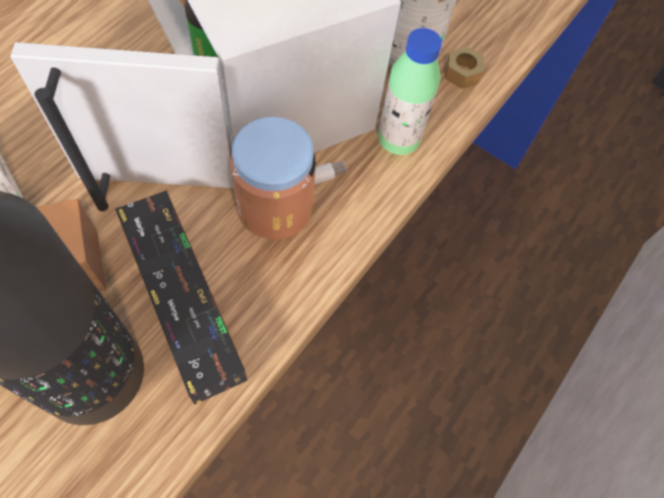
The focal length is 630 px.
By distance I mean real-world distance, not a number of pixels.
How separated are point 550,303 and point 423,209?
0.344 meters

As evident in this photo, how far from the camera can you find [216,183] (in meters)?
0.623

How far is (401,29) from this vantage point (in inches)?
25.87

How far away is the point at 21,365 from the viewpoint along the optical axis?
368 millimetres

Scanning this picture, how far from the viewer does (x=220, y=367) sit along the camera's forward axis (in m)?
0.518

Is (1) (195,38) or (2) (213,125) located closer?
(2) (213,125)

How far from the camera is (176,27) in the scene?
0.708m

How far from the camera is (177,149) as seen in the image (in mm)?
573

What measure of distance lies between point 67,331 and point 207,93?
0.220 m

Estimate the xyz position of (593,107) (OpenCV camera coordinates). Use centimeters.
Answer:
(66.3, -36.0, 159.1)

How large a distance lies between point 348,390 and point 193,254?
29.59 inches

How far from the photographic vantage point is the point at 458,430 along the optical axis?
4.009ft

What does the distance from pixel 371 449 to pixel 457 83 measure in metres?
0.752

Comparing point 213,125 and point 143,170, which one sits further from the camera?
point 143,170

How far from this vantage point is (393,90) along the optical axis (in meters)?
0.588

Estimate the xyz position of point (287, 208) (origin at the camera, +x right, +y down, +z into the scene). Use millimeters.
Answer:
(-39, -35, 556)

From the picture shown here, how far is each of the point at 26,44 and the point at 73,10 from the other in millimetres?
279

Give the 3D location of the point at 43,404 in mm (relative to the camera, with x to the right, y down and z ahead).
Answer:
(-205, 111, 453)

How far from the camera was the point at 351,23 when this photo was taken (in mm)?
513

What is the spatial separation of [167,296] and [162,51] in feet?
1.015
